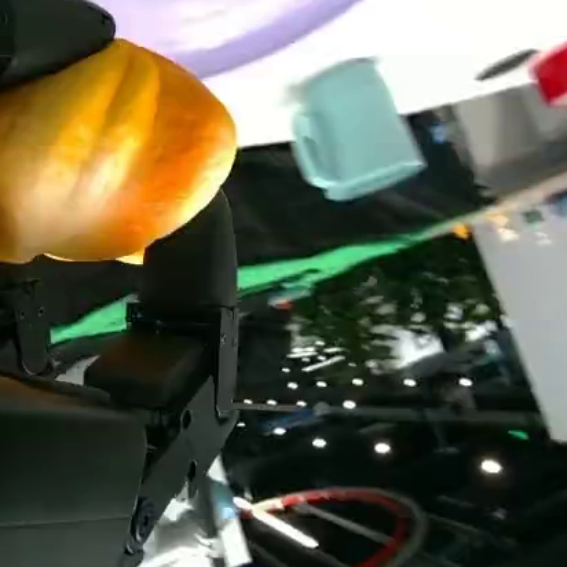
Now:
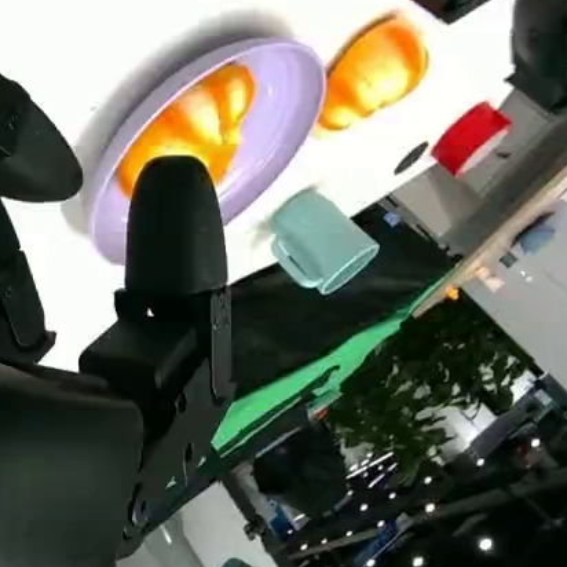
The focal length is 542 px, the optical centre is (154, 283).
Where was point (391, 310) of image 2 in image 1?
[395, 231]
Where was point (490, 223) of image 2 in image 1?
[537, 173]
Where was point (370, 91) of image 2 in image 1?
out of view
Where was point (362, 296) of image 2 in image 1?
[370, 207]
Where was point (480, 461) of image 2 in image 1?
[410, 382]
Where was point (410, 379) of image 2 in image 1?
[382, 295]
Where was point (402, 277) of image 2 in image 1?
[423, 200]
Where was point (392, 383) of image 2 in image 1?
[363, 292]
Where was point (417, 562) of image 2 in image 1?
[317, 443]
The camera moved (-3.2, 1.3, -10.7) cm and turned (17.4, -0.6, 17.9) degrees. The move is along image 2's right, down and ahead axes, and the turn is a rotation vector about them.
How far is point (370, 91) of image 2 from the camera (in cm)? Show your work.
Same point in image 1: out of view, so can't triangulate
Depth: about 39.4 cm
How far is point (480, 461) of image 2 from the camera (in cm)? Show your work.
Same point in image 1: (410, 382)
Lens distortion: small
Corrected for the turn = (410, 382) rotated by (-17.4, 0.6, -17.9) degrees = (486, 469)
Parallax in y = 469 - 461 = 8 px, too small to triangulate
Depth: about 444.5 cm
